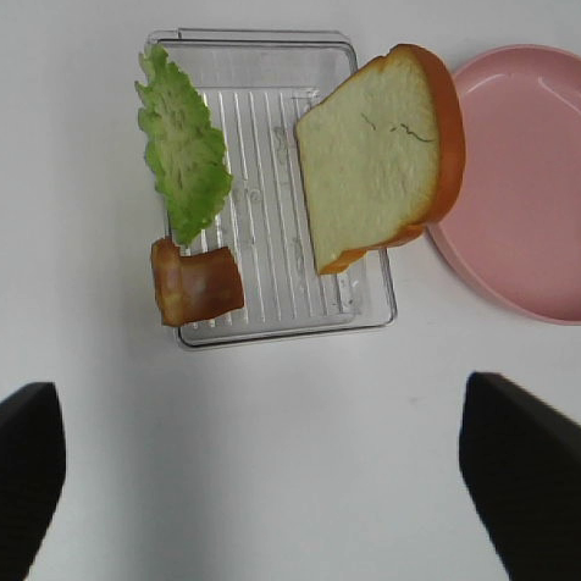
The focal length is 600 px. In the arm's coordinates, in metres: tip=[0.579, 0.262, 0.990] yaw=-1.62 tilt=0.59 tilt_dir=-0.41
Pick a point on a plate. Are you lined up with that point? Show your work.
Plate: at (547, 227)
Where the gripper would land: (151, 385)
Gap right in the picture ≈ 0.288 m
Gap up in the picture ≈ 0.117 m
Picture right, in the arm's axes = (cos(yaw), sin(yaw)) = (cos(-1.62), sin(-1.62)) = (-0.049, -0.999)
Picture up, in the arm's axes = (-sin(yaw), cos(yaw)) = (0.999, -0.049)
Move = gap right · picture right + gap up · picture up = 0.288 · (-0.049, -0.999) + 0.117 · (0.999, -0.049) = (0.103, -0.293) m
Target = tip + move = (0.579, 0.262) + (0.103, -0.293) = (0.682, -0.031) m
Distance to move = √(0.103² + (-0.293)²) = 0.311 m
Lined up (within 0.02 m)? 0.311 ≥ 0.02, so no
